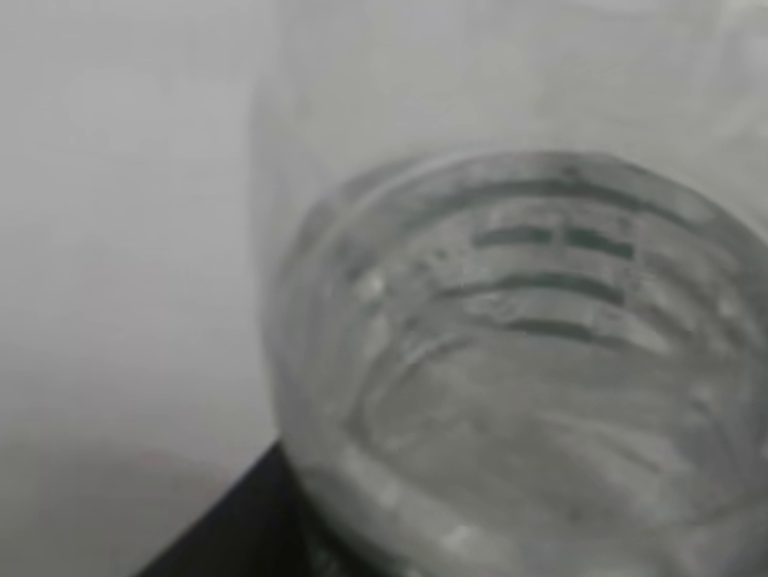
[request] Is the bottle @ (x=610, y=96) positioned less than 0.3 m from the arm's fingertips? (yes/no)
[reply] yes
